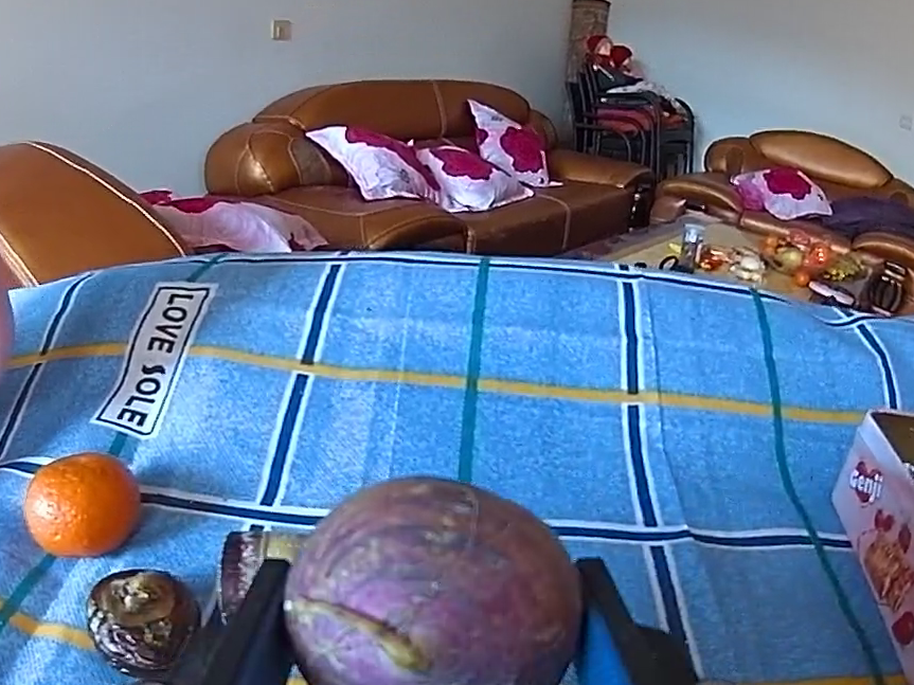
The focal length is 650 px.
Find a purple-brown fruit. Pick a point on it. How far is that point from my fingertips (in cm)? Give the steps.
Where the fingertips would meet: at (430, 578), depth: about 13.1 cm
Purple-brown fruit: at (429, 595), depth: about 8.7 cm
Forward = object depth - fingertip depth = 8.7 - 13.1 = -4.4 cm
Right of the fingertips: about 0.0 cm
Down from the fingertips: about -0.9 cm
Total distance = sqrt(forward^2 + right^2 + down^2) = sqrt((-4.4)^2 + 0.0^2 + (-0.9)^2) = 4.5 cm
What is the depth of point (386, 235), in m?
1.888
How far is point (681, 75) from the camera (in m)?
3.643
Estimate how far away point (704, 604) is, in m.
0.214
